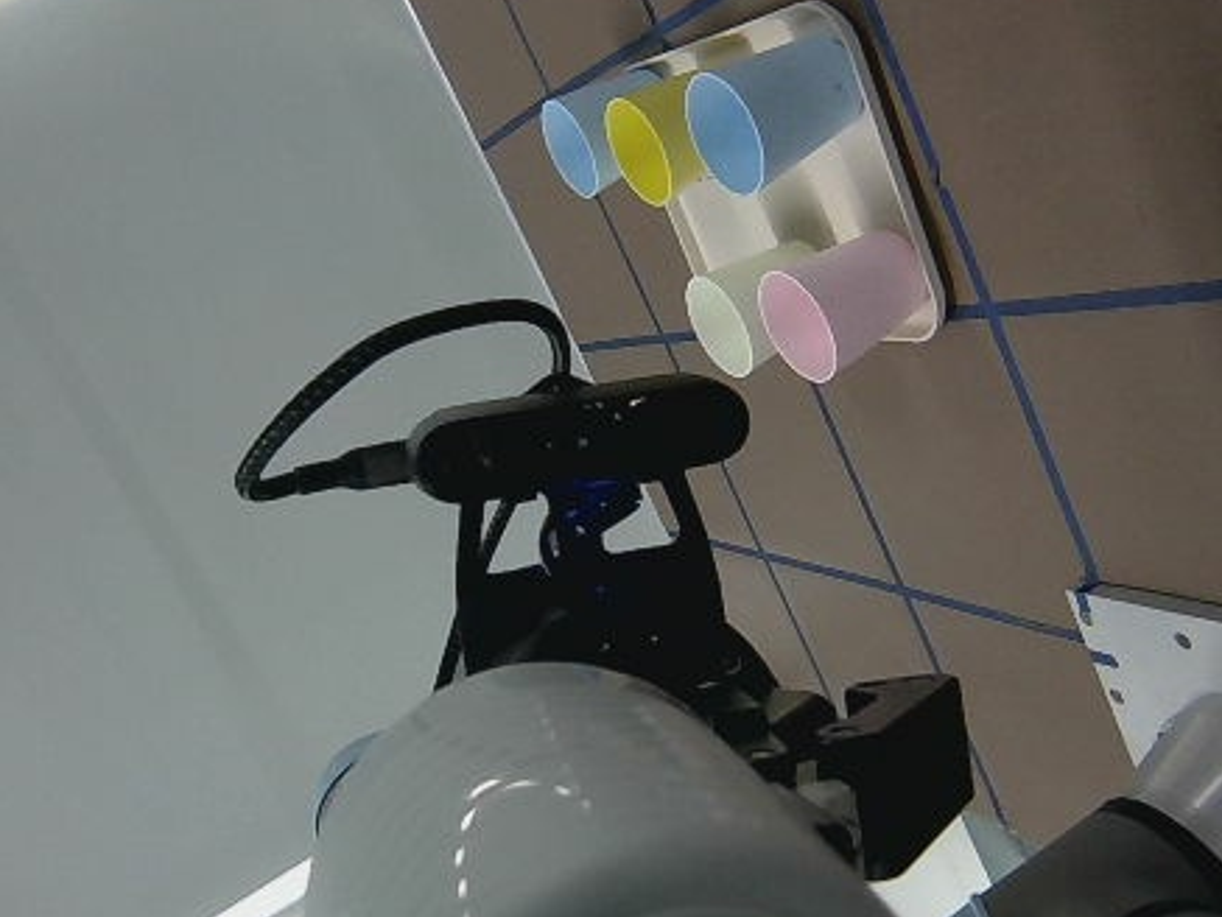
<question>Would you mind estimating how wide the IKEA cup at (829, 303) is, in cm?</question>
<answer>6.5 cm</answer>
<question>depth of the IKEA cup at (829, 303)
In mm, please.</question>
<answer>770 mm</answer>
